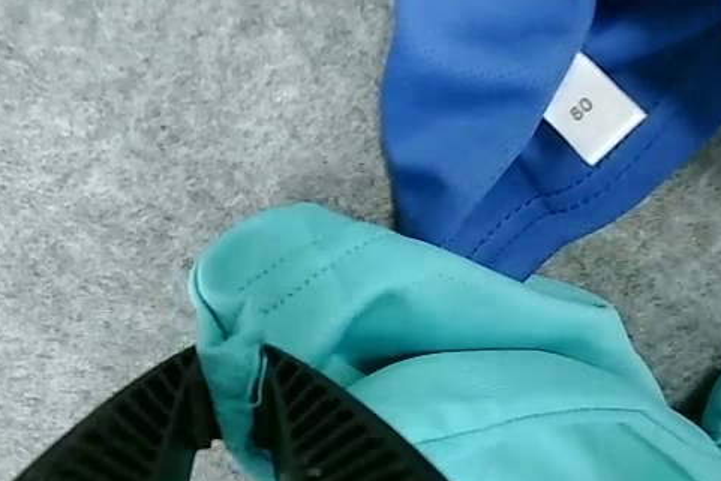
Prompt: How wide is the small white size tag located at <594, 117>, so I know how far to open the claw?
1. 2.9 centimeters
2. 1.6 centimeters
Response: 2.

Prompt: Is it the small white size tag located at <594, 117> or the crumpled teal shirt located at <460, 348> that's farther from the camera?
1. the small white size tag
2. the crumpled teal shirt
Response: 2.

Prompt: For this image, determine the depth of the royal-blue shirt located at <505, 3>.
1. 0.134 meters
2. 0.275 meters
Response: 1.

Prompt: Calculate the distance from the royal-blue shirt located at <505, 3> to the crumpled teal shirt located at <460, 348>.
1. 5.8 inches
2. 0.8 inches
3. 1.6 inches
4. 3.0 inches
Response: 4.

